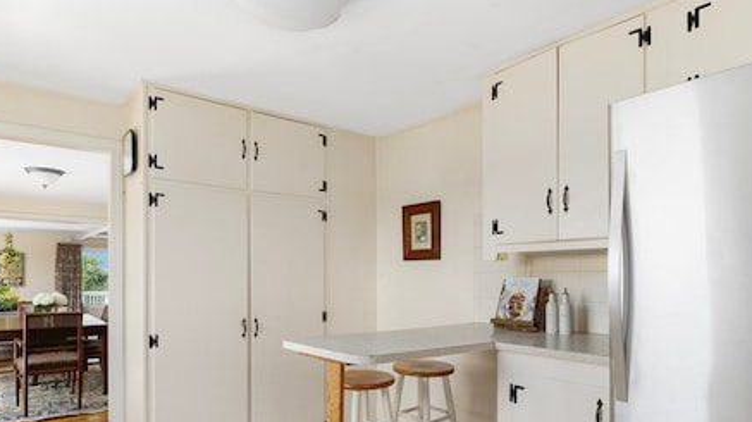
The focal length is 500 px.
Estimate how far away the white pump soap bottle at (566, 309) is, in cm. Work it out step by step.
Edges: (565, 288), (565, 335)
Physical span ≈ 22.5 cm
Span in the image = 335 − 288 = 47 px
Distance = focal length × physical span / span in the image = 500 × 22.5 / 47 = 239.4 cm
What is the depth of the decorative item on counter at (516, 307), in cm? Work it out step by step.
Edges: (491, 321), (545, 321)
Physical span ≈ 28.3 cm
Span in the image = 545 − 491 = 54 px
Distance = focal length × physical span / span in the image = 500 × 28.3 / 54 = 262.0 cm
